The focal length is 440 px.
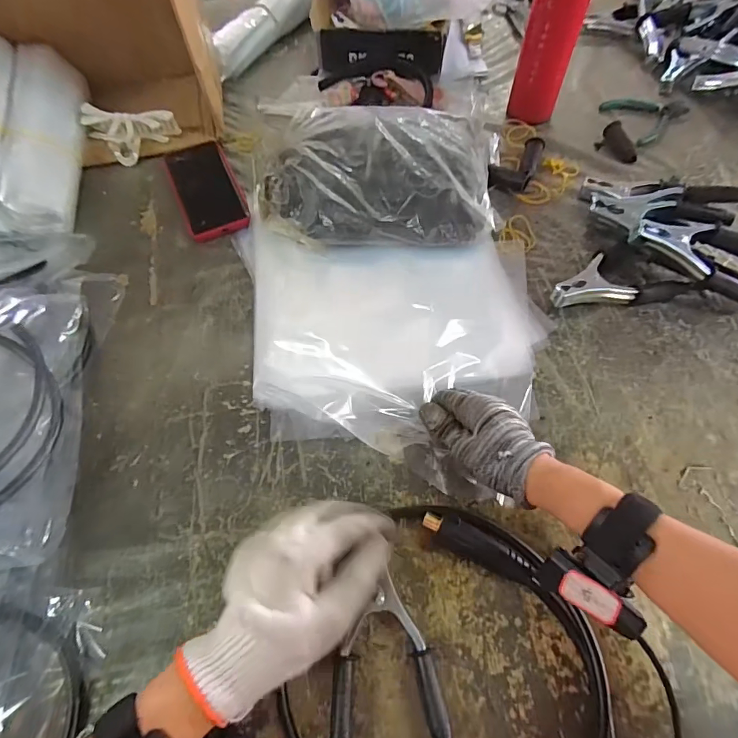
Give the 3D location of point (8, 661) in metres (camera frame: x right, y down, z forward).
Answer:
(-0.254, 0.207, 0.301)

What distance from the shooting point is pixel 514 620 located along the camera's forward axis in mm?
330

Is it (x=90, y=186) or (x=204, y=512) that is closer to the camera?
(x=204, y=512)

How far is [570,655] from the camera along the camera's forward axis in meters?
0.32

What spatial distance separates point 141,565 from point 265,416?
6.36 inches

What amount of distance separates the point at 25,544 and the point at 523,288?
50.0 cm

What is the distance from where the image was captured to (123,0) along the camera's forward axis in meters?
0.60

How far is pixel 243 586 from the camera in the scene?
26.2 cm

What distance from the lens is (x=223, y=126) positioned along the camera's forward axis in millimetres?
624

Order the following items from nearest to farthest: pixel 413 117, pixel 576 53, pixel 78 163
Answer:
1. pixel 413 117
2. pixel 78 163
3. pixel 576 53

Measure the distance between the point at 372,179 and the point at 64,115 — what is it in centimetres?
43.9

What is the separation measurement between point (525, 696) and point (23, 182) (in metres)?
0.73

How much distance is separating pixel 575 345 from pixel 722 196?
0.23 m

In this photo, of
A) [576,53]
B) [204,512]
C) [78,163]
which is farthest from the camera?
[576,53]

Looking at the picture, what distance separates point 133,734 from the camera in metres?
0.22

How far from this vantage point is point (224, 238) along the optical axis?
0.54 metres

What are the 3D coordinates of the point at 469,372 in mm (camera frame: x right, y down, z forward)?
(99, 5, 430)

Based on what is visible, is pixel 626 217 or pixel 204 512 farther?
pixel 626 217

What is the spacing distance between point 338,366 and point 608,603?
11.03 inches

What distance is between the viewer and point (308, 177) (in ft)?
1.65

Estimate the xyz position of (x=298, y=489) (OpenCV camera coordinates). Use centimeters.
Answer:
(-6.2, 10.9, 38.6)

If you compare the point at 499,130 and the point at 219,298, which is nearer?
the point at 219,298

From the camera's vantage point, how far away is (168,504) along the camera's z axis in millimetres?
384
